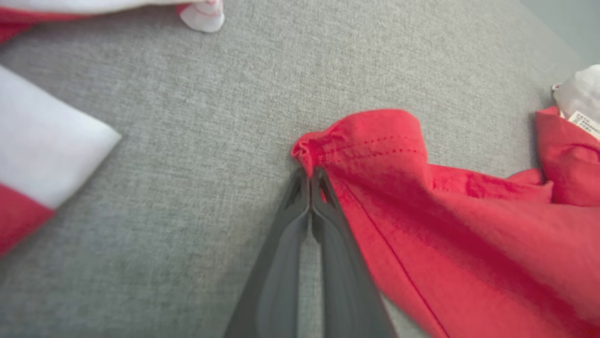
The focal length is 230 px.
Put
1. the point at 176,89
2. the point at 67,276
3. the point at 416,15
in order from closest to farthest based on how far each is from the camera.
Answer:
1. the point at 67,276
2. the point at 176,89
3. the point at 416,15

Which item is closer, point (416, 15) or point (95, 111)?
point (95, 111)

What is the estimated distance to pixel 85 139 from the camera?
65 mm

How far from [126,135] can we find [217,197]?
0.04 meters

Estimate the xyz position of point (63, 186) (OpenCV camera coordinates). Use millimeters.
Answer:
(-66, 7, 62)

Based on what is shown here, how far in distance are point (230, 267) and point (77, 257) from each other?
0.05 meters

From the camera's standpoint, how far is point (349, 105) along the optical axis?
0.11 metres

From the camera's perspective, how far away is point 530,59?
0.20 m

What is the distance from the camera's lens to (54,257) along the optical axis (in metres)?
0.06

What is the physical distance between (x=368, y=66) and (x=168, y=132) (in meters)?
0.10

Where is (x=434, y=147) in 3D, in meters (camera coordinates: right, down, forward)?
(0.073, -0.008, 0.122)

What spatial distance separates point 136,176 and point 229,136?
0.110 ft

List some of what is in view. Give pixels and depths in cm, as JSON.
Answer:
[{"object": "gathered hem", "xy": [318, 146], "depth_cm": 9.8}]

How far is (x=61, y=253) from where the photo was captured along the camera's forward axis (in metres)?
0.06

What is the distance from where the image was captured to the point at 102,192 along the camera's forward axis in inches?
2.80

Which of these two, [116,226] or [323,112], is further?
[323,112]

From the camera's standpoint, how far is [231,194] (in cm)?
8.4

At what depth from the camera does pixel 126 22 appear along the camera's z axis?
0.274 ft
